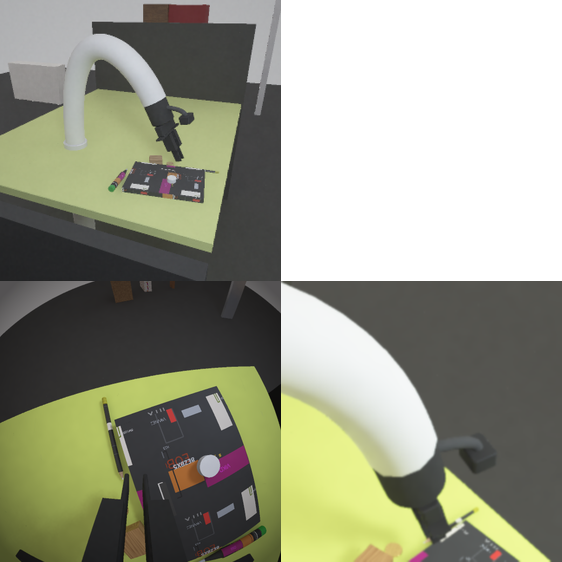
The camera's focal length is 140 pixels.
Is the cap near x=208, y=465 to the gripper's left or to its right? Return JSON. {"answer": "right"}
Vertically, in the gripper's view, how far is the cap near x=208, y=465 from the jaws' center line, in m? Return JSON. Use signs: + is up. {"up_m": 0.008}
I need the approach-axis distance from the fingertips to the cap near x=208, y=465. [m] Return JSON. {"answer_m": 0.012}
